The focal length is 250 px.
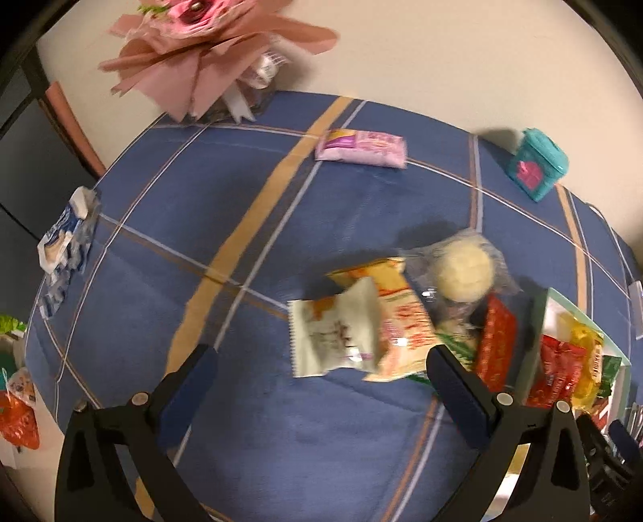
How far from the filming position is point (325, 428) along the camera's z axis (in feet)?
0.560

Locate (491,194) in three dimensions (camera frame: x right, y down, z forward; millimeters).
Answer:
(227, -108, 257)

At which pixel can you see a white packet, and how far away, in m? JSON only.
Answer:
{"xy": [334, 333], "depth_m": 0.165}

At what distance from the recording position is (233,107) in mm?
289

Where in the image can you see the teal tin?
(537, 169)

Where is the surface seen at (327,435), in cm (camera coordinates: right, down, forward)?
(0.6, 12.9, 16.8)

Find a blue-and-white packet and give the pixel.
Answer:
(66, 241)

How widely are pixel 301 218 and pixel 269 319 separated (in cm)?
10.8

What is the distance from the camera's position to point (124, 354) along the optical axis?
0.195 metres

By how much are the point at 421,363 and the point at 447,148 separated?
1.006ft

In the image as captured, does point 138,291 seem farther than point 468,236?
Yes

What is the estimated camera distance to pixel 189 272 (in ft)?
0.755

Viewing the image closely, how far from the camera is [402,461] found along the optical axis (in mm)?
154

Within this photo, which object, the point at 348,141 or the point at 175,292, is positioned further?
the point at 348,141

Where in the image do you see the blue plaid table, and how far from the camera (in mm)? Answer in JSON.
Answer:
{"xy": [281, 209], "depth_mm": 255}

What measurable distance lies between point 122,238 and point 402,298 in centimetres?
35.0

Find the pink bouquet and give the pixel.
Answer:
(209, 52)

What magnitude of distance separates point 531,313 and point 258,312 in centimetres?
28.6

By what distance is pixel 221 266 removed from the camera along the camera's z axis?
0.231 metres

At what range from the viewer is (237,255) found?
0.771 feet

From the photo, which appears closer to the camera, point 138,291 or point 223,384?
point 223,384

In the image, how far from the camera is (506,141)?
0.293m

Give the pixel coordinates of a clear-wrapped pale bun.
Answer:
(466, 273)
